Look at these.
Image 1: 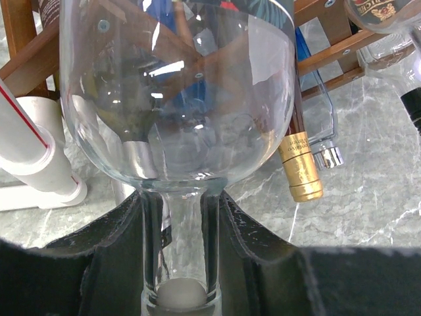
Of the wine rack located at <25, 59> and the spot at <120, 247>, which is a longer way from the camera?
the wine rack located at <25, 59>
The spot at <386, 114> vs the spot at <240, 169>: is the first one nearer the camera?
no
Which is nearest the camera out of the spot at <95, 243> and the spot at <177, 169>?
the spot at <95, 243>
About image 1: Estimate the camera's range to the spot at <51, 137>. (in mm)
172 millimetres
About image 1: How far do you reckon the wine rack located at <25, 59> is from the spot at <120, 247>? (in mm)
142 millimetres
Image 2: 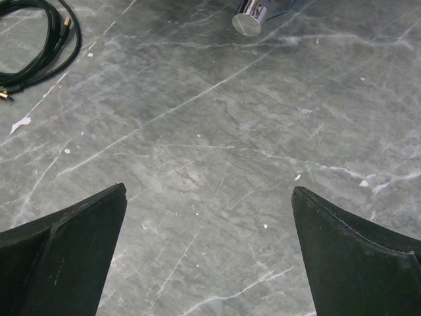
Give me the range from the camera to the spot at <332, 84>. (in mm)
356 millimetres
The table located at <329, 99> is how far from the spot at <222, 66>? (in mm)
143 millimetres
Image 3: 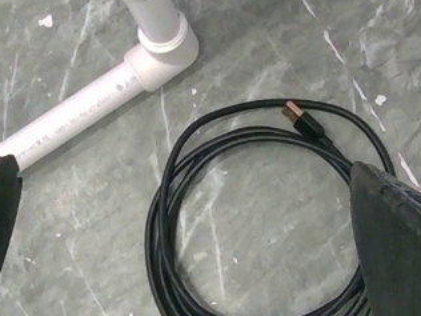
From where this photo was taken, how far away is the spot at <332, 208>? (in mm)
373 millimetres
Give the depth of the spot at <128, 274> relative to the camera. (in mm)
390 millimetres
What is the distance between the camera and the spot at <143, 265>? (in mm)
388 millimetres
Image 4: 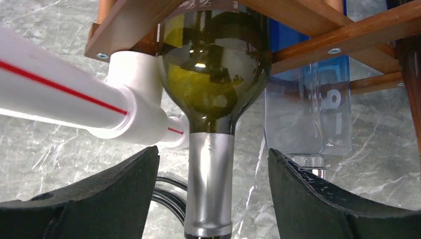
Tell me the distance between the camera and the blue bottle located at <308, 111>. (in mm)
197 millimetres
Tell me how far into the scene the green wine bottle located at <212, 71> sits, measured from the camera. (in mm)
143 millimetres
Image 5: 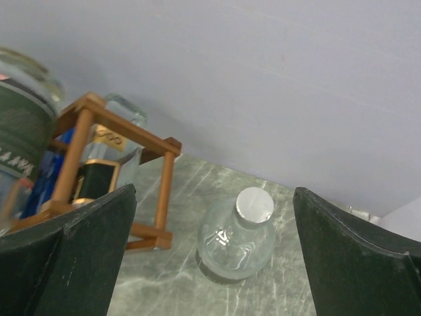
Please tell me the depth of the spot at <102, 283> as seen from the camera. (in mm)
113 millimetres
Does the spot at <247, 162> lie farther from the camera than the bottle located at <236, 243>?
yes
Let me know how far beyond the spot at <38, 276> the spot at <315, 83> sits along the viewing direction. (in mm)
242 millimetres
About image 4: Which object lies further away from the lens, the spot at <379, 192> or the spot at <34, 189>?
the spot at <34, 189>
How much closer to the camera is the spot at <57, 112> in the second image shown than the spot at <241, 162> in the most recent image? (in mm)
115 millimetres
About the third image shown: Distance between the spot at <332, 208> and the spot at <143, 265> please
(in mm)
129 millimetres
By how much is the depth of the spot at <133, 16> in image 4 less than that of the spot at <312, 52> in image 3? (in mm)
271 millimetres
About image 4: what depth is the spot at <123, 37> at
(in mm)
149 millimetres
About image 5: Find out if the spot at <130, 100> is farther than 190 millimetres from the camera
yes
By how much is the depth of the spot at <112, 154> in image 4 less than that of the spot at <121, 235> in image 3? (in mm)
64 millimetres
